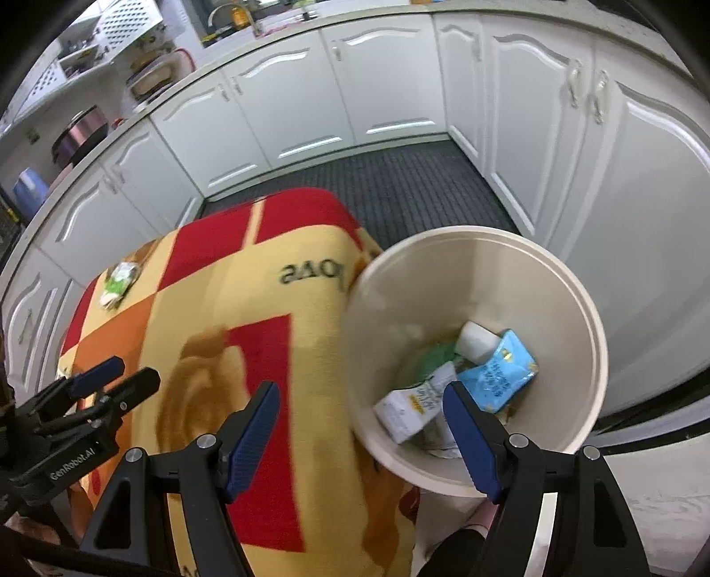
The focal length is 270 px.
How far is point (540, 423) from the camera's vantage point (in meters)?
0.26

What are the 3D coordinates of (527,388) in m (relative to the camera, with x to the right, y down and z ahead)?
(0.248, 0.106, 0.334)

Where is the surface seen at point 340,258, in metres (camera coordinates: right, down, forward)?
(-0.014, -0.046, 0.219)

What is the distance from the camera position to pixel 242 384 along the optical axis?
17.0 cm

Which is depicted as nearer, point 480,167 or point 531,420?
point 531,420

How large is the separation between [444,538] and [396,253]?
614 millimetres

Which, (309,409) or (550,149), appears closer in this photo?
(309,409)

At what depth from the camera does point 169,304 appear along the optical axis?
0.23 m

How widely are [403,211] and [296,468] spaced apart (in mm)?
957

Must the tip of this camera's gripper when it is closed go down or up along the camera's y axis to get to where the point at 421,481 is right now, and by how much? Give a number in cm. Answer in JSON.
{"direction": "down", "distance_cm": 8.4}

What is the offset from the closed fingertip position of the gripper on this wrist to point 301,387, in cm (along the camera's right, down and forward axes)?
(-3.5, 0.8, 3.3)

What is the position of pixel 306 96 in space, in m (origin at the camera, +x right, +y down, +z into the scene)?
(-0.223, -0.970, 0.910)

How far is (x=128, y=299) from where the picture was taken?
0.27 meters

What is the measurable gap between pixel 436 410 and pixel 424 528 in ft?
1.35

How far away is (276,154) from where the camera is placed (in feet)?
3.84

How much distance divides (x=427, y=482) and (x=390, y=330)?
200 millimetres

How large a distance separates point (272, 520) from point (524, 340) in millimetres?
367

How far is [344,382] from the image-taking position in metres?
0.18

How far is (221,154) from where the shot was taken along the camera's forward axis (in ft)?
3.62

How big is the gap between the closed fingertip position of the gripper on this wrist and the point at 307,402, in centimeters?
4.5

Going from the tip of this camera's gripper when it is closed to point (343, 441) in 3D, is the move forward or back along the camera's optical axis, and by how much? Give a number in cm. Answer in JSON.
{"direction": "forward", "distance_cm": 2.5}

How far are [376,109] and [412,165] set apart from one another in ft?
1.08

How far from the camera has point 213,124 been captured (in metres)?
0.94

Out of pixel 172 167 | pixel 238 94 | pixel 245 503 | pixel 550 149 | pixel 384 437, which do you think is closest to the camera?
pixel 245 503

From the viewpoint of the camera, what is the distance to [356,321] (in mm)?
249

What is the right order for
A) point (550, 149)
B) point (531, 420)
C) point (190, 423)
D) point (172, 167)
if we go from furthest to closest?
point (172, 167) > point (550, 149) > point (531, 420) > point (190, 423)

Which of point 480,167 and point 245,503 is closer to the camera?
point 245,503
